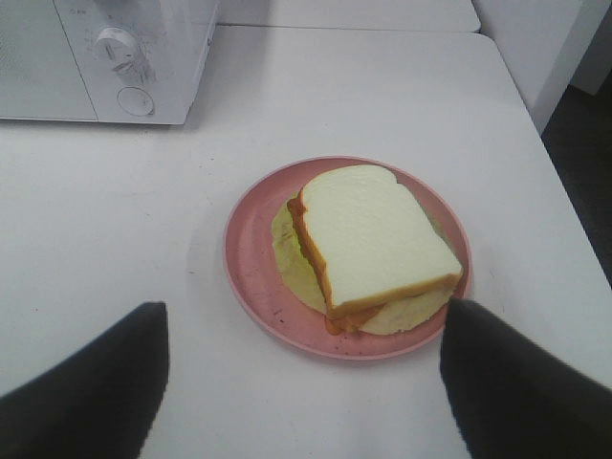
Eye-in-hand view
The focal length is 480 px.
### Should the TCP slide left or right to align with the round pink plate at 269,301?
left

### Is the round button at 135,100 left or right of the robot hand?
left

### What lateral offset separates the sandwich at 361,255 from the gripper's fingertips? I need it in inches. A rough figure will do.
right: 2

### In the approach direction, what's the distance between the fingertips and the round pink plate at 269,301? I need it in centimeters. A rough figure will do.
24

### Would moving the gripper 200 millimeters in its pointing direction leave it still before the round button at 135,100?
Yes.

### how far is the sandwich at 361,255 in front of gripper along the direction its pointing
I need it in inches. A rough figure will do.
9

